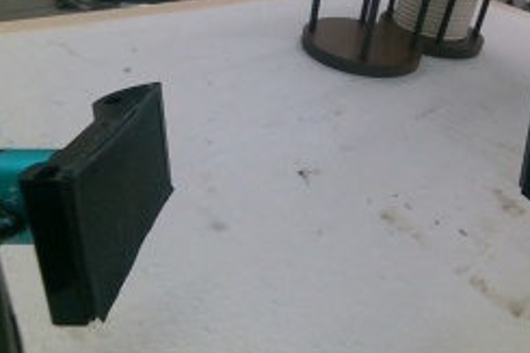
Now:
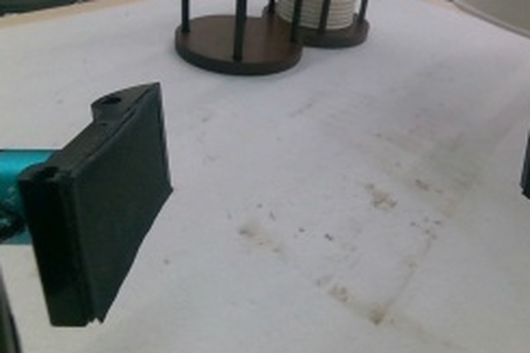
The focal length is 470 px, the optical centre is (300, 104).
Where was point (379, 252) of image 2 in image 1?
[513, 252]
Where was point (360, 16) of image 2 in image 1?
[475, 29]
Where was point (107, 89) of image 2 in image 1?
[247, 77]
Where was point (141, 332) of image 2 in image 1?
[306, 288]
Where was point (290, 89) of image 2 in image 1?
[412, 93]
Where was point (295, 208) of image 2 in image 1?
[429, 202]
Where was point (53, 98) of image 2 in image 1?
[203, 80]
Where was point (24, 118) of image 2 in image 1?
[182, 94]
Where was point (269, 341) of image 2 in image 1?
[418, 314]
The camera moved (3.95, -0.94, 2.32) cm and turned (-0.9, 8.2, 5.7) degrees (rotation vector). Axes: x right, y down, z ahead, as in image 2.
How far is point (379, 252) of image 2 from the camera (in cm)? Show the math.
Same point in image 1: (513, 252)
Lens distortion: small
With the camera's turn undone = (513, 252) rotated by (0.9, -8.2, -5.7) degrees = (448, 219)
Parallax in x = 448 - 379 = 69 px
Pixels from centre = 448 - 300 = 148 px
Depth = (focal length * move right - pixels from centre * move ahead) / parallax = (470 * 3.95 - 148 * 2.32) / 69 = (1856.5 - 343.36) / 69 = 1513.14 / 69 = 21.9 cm
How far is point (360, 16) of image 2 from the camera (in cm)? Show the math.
Same point in image 1: (475, 29)
Lens distortion: small
With the camera's turn undone = (475, 29) rotated by (0.9, -8.2, -5.7) degrees = (394, 11)
Parallax in x = 394 - 360 = 34 px
Pixels from centre = 394 - 300 = 94 px
Depth = (focal length * move right - pixels from centre * move ahead) / parallax = (470 * 3.95 - 94 * 2.32) / 34 = (1856.5 - 218.08) / 34 = 1638.42 / 34 = 48.2 cm
